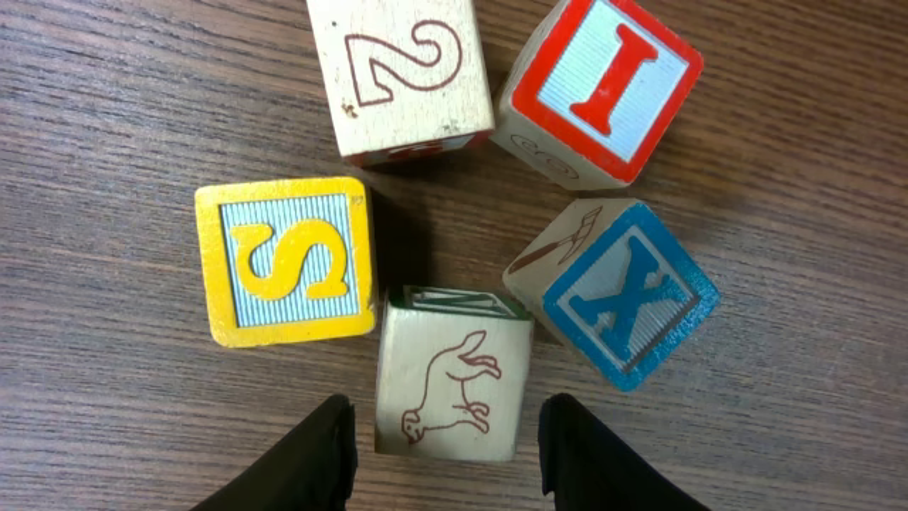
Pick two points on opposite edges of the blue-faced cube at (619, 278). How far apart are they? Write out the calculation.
True size ≈ 3.0 cm
Edge pixels: (560, 338), (668, 231)
Apparent size = √((668 − 560)² + (338 − 231)²) = 152 px
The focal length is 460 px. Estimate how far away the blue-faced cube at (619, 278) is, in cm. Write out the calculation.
Distance from the camera = focal length × true size / apparent size = 460 × 3.0 / 152 = 9.1 cm
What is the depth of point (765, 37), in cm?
12.3
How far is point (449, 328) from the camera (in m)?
0.090
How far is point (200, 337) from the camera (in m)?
0.112
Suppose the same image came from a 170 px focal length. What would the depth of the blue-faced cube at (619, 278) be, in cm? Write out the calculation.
Distance from the camera = focal length × true size / apparent size = 170 × 3.0 / 152 = 3.4 cm
